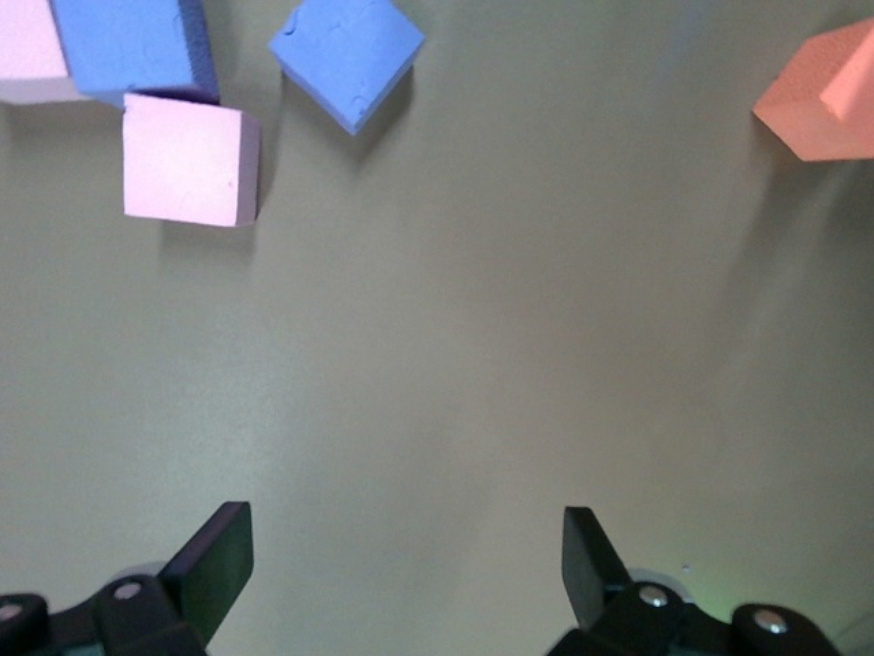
Pushing the pale pink cube seen at (34, 75) from its right side in the image, would it travel toward the middle or the edge of the photo?
Answer: The edge.
Compared with the pink block seen at (189, 151), which side edge of the frame is the pale pink cube seen at (34, 75) farther from, right or left?
Answer: Right.
